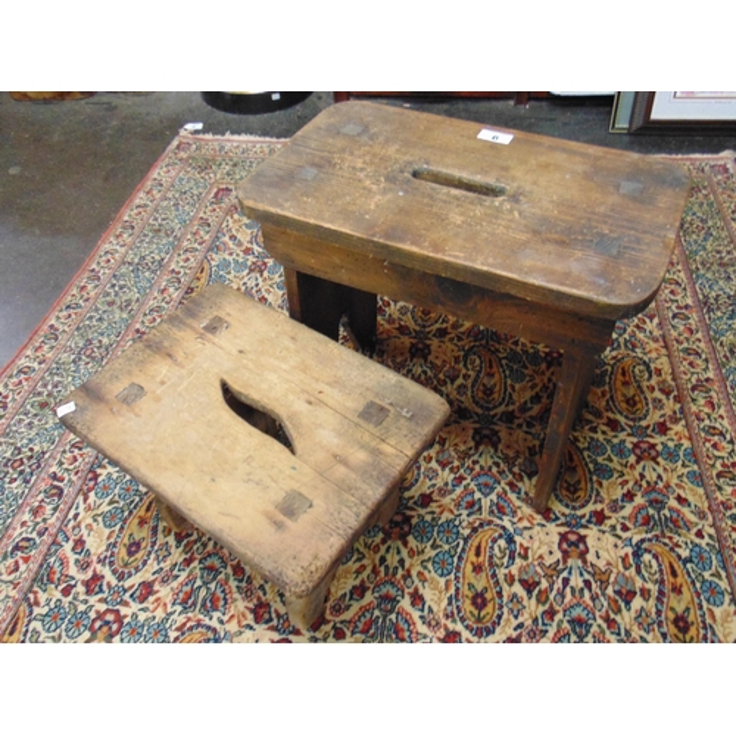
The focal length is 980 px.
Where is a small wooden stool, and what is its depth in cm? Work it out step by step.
Pixel: (234, 421)
Opposite edges: (105, 368), (396, 495)
Size in pixels = √((396 - 105)² + (495 - 368)²) = 318 px
True size ≈ 29.4 cm
Distance from the camera = focal length · true size / size in pixels = 980 · 29.4 / 318 = 90.6 cm
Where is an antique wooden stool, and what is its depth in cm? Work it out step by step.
Pixel: (468, 234)
Opposite edges: (243, 186), (663, 274)
Size in pixels = √((663 - 243)² + (274 - 186)²) = 429 px
True size ≈ 41.8 cm
Distance from the camera = focal length · true size / size in pixels = 980 · 41.8 / 429 = 95.5 cm
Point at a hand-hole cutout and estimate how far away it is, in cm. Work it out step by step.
Pixel: (460, 181)
Opposite edges: (412, 171), (505, 193)
Size in pixels = √((505 - 412)² + (193 - 171)²) = 96 px
True size ≈ 9.7 cm
Distance from the camera = focal length · true size / size in pixels = 980 · 9.7 / 96 = 99.0 cm
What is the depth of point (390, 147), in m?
1.04
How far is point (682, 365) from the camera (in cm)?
121.8
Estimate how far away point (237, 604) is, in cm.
100.3
